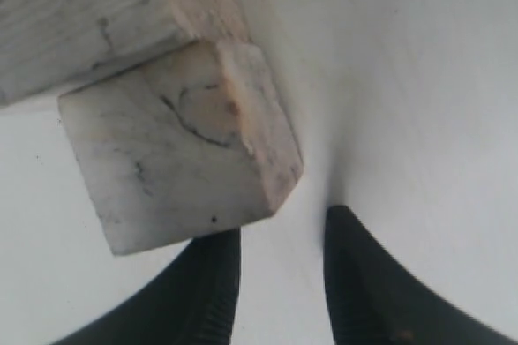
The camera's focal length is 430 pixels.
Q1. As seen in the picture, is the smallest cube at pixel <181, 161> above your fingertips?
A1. Yes.

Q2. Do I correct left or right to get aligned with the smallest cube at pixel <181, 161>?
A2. Left.

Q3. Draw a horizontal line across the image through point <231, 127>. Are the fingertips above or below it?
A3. Below.

